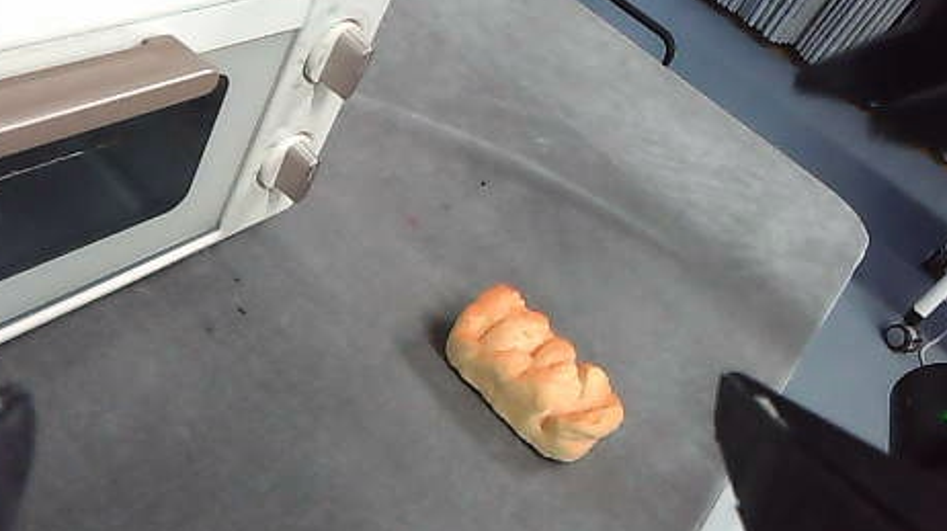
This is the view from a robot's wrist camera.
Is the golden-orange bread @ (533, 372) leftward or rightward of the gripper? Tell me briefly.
That's right.

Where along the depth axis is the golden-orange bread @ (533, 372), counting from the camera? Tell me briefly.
Its depth is about 51.6 cm.

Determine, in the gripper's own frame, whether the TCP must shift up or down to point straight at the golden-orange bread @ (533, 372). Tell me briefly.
Go down.

